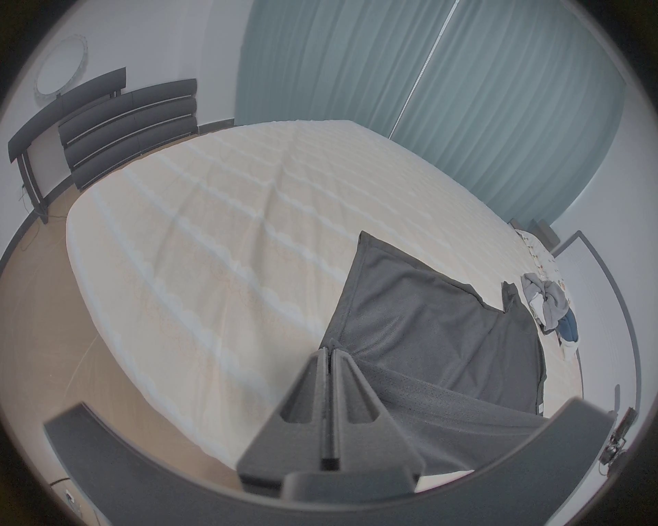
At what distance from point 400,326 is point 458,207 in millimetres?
654

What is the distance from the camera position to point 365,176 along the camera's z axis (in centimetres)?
43.5

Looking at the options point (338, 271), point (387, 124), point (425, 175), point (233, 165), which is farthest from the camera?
point (387, 124)

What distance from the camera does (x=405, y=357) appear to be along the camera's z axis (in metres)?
0.176

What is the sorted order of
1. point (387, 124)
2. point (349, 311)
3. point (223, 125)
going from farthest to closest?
1. point (223, 125)
2. point (387, 124)
3. point (349, 311)

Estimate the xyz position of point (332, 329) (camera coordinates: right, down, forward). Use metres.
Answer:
(0.005, 0.069, 0.177)

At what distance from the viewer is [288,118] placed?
1370 millimetres

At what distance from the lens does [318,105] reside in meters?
1.199

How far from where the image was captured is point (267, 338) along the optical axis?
0.154m

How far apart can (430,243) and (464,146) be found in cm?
131.9

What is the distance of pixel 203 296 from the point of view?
0.154 meters

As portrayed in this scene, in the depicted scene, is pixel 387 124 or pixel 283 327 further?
pixel 387 124

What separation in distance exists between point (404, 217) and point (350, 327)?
0.946 ft

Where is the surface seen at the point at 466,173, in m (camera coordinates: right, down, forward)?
(1.095, -0.708, 1.092)

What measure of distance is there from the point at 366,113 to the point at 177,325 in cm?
163.2

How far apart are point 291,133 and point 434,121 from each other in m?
1.172

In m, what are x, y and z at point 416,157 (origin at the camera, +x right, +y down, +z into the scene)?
(0.542, -0.647, 0.919)

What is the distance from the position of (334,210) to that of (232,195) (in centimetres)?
17.1

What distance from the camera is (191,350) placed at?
0.124 metres

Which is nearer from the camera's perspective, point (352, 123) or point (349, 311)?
point (349, 311)

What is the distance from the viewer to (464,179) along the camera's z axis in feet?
3.704

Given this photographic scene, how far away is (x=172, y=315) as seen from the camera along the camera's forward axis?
0.436ft
